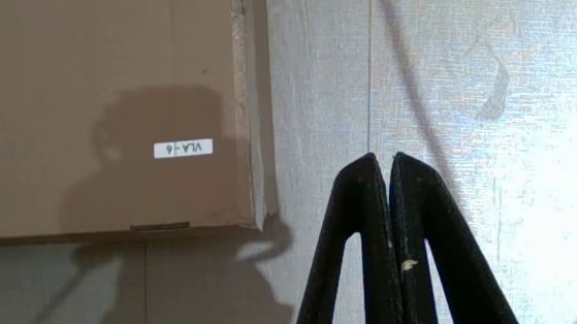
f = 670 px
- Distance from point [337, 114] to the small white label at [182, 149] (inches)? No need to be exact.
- about 8 in
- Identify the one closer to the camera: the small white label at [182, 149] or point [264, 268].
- the small white label at [182, 149]
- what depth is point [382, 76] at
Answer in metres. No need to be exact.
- about 0.66 m
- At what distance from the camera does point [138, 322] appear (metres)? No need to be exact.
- about 0.65 m
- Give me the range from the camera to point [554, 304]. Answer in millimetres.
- about 623 mm
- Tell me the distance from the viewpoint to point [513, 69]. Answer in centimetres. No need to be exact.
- about 66 cm
